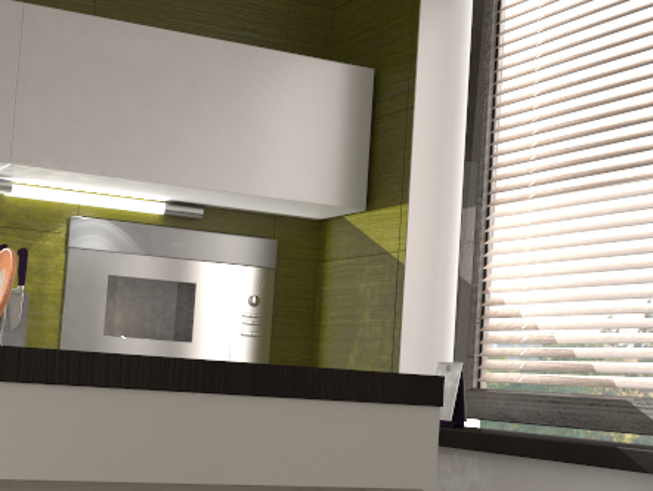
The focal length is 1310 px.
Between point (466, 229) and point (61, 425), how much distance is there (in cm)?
195

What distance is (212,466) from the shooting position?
2070 millimetres

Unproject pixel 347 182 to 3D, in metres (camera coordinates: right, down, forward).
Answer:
(0.06, -0.19, 3.89)

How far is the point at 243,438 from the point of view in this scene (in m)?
2.10

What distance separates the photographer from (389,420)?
7.27ft

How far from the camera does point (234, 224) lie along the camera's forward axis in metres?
4.08

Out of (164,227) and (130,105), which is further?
(164,227)

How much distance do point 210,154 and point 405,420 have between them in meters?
1.64

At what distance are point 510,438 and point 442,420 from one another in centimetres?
39

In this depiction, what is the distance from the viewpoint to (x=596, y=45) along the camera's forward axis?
11957 mm

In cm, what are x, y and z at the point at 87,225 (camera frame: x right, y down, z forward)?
(-70, -6, 386)

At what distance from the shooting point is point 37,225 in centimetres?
381

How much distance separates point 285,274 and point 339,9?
0.88 meters

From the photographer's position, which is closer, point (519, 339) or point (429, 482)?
point (429, 482)

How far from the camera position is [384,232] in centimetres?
382

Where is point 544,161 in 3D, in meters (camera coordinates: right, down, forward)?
(1.99, -0.76, 11.94)

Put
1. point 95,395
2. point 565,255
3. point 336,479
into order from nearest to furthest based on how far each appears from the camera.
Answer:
point 95,395 < point 336,479 < point 565,255

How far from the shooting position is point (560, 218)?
3.38 meters

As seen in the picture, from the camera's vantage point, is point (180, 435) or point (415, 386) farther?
point (415, 386)

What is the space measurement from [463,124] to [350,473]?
6.01 ft

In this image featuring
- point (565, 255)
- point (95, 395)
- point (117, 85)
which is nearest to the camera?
point (95, 395)

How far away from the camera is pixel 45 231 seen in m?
3.82

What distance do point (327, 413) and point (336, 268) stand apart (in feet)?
6.33
